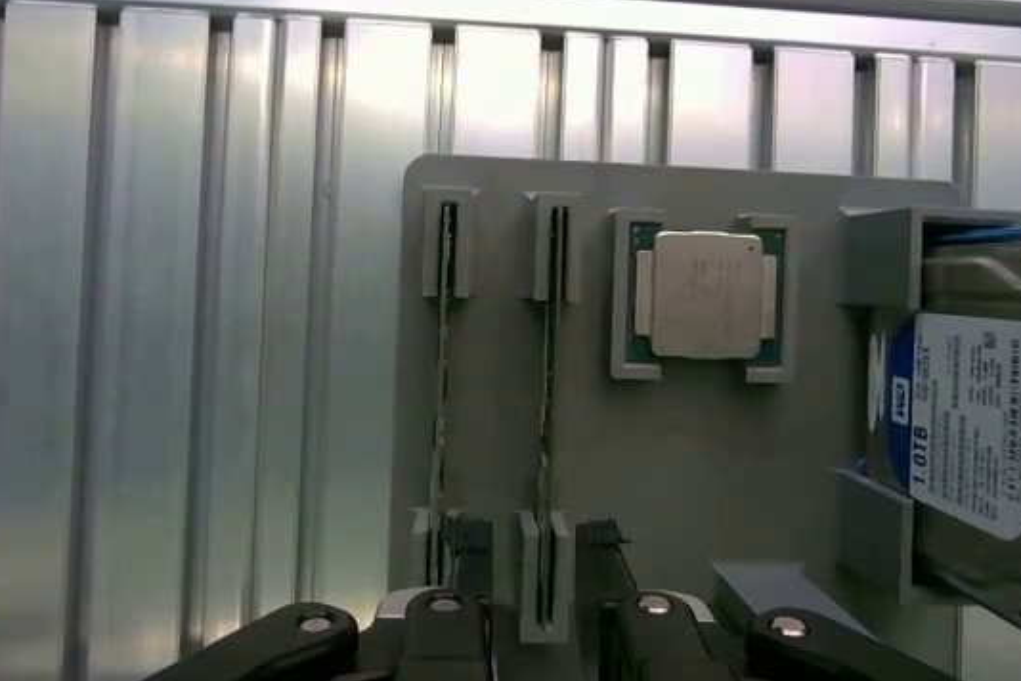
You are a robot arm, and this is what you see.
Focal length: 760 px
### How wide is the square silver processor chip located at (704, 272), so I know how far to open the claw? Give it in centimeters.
3.9

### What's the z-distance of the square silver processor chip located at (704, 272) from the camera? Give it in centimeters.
25.6

